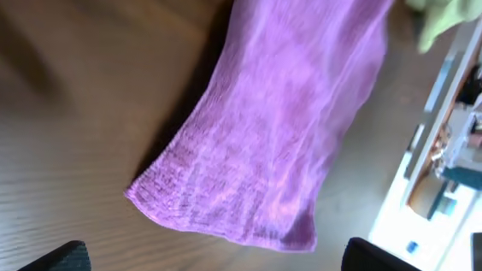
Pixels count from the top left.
The approach-axis offset between the TCP and the purple cloth at (230,184) is 5.3 inches.
To line up with the purple cloth at (230,184), the gripper must shift right.
